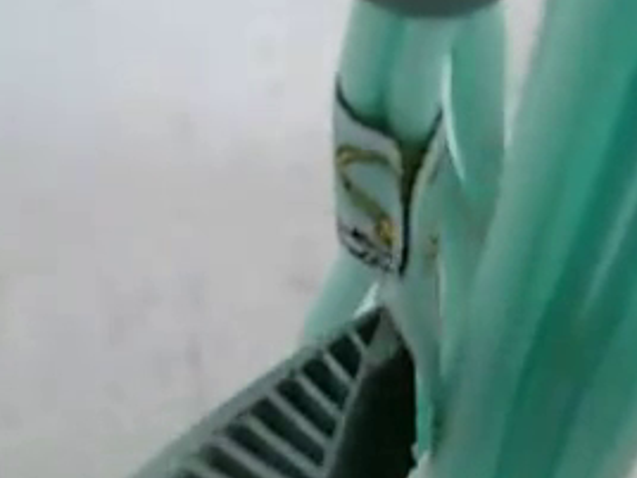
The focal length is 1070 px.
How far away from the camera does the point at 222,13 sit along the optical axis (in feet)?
0.970

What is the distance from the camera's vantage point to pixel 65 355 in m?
0.246

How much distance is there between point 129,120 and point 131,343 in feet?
0.205

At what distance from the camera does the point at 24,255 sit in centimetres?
26.0

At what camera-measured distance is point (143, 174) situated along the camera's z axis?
0.269m

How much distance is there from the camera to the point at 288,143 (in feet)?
0.882

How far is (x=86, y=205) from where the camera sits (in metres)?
0.266

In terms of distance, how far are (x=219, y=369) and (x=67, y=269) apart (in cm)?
4.5

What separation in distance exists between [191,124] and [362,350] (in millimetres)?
163

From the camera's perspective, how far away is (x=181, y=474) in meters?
0.100

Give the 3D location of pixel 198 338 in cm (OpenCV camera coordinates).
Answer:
(-2.6, 2.1, 24.4)

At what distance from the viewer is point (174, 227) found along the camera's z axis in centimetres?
26.0

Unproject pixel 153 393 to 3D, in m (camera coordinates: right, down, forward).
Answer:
(-0.034, 0.032, 0.239)

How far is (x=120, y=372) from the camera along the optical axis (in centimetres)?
24.2

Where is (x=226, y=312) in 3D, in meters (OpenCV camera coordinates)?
(-0.020, 0.016, 0.246)
